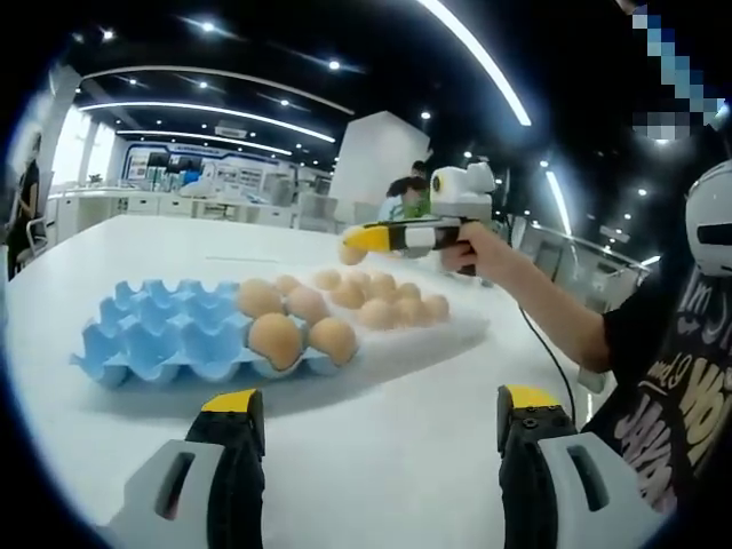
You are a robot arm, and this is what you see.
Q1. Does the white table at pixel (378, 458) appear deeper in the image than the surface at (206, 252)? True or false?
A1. False

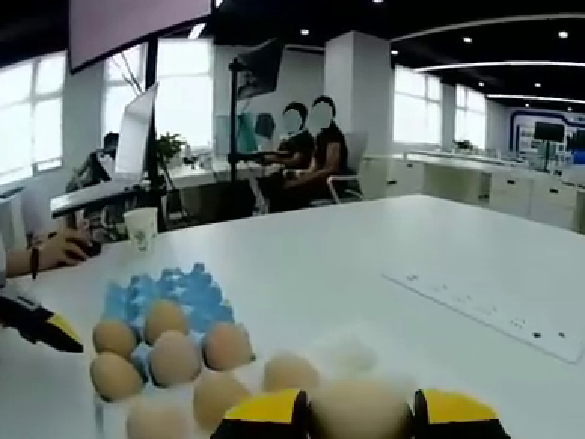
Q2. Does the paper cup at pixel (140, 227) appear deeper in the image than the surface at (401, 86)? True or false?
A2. False

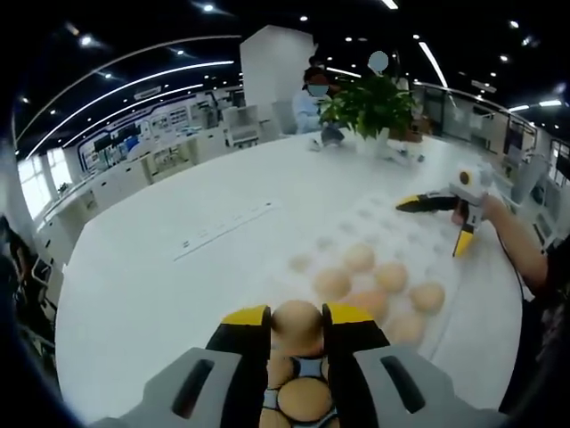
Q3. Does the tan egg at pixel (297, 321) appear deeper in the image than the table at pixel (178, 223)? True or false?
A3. False

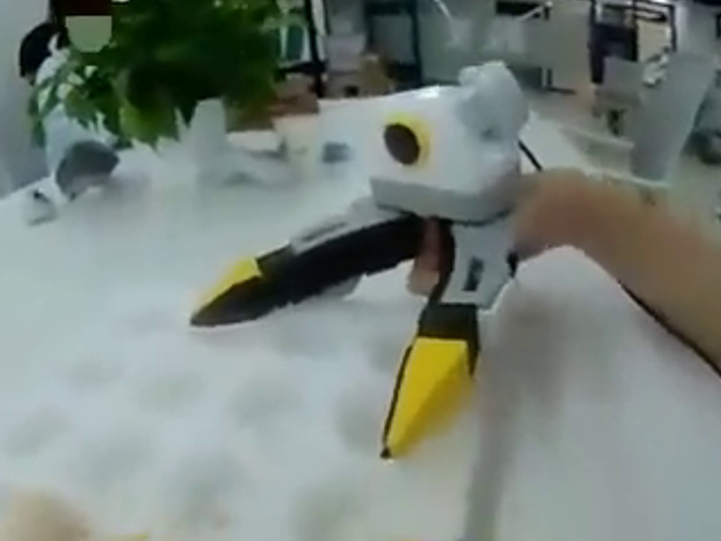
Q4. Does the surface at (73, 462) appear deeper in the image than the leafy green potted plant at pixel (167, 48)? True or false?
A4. False

